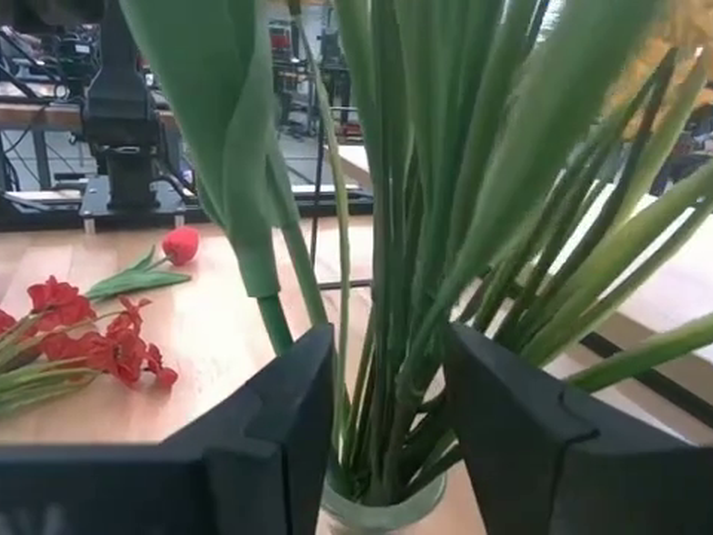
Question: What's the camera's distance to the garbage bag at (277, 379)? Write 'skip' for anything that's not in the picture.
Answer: skip

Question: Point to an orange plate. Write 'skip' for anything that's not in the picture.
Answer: skip

